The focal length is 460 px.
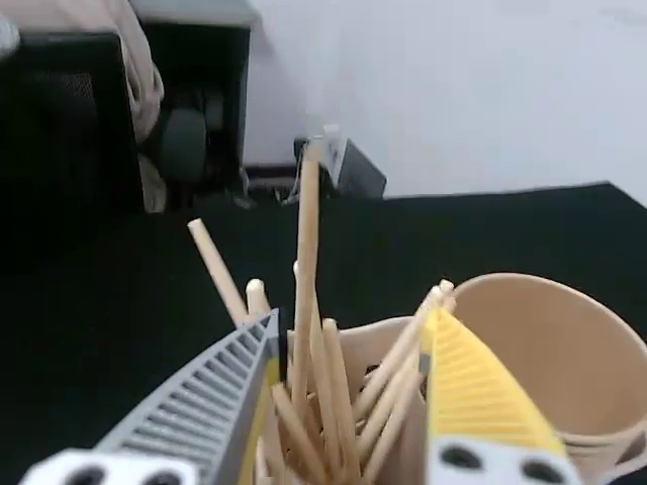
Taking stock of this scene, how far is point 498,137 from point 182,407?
886mm

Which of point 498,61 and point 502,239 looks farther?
point 498,61

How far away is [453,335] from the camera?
11.5cm

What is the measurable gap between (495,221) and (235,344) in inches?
19.95

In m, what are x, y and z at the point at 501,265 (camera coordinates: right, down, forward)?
(0.192, 0.025, 0.490)

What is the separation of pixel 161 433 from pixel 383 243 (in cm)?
42.3

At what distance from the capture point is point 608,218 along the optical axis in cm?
60.2

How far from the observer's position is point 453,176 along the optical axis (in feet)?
3.20

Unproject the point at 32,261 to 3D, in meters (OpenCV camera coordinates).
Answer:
(-0.253, 0.017, 0.400)

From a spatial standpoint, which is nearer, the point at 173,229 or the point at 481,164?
the point at 173,229

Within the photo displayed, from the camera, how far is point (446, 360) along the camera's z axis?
0.348 feet

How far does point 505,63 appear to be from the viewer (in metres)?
0.82

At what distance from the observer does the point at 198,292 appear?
1.308ft

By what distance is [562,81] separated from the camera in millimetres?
741

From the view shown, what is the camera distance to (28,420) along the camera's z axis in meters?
0.29

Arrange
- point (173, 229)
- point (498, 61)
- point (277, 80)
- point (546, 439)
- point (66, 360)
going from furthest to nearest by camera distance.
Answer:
point (277, 80), point (498, 61), point (173, 229), point (66, 360), point (546, 439)

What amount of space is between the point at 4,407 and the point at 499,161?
832 mm

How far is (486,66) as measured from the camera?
86.3 cm

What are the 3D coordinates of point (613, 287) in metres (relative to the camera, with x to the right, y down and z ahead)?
(0.309, 0.048, 0.488)

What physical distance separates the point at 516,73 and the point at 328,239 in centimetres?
55.7

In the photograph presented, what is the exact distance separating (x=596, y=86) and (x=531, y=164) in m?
0.16

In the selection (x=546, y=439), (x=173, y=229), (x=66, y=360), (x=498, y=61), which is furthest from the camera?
(x=498, y=61)
